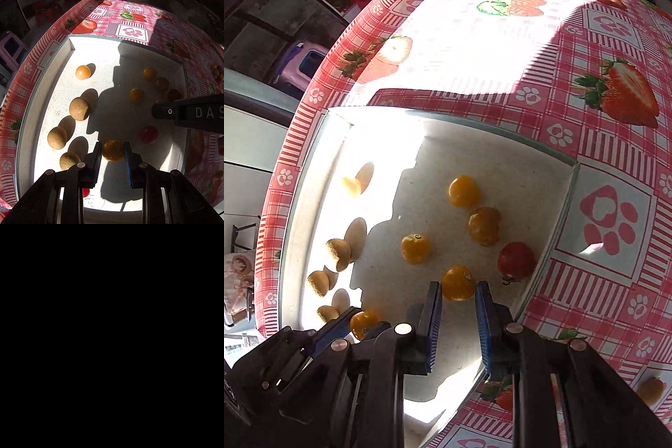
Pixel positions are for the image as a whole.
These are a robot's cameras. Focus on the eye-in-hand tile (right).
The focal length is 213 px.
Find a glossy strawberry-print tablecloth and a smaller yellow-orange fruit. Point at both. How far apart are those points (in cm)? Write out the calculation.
Glossy strawberry-print tablecloth: at (618, 145), depth ~ 10.9 cm
Smaller yellow-orange fruit: at (458, 283), depth ~ 12.1 cm
Difference across the image ~ 14.6 cm
Depth difference = 12.1 - 10.9 = 1.2 cm
Distance = sqrt(difference across the image**2 + depth difference**2) = sqrt(14.6**2 + 1.2**2) = 14.6 cm
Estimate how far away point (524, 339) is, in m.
0.070
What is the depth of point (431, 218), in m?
0.145
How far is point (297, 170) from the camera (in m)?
0.171
